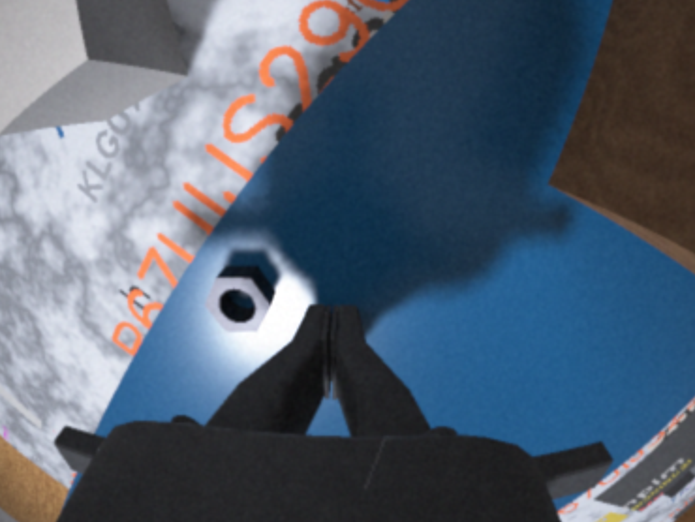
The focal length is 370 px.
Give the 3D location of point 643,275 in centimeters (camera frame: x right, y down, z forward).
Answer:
(10.2, 0.6, 9.8)

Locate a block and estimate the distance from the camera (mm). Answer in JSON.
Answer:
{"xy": [76, 40], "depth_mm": 39}

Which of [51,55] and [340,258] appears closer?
[51,55]

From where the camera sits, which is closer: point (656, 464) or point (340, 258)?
point (340, 258)

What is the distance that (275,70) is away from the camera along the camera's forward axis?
0.08 metres

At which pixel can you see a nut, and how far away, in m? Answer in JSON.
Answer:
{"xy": [235, 312], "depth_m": 0.098}

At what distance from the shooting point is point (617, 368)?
11.4 cm

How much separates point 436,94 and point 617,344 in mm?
111

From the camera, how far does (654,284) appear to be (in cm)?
9.9

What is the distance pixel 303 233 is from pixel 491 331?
0.207 ft

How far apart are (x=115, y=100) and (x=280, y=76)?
0.04 m

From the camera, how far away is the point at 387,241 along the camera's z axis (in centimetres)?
9.4

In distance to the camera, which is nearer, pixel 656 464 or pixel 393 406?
pixel 393 406

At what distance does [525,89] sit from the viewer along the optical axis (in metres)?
0.08

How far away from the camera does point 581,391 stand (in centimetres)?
11.7

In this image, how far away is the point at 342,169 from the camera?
0.09 m

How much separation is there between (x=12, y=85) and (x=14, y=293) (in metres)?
0.10

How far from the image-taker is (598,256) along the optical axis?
0.313ft

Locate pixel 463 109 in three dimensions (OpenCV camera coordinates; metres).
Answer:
(0.028, -0.037, 0.081)
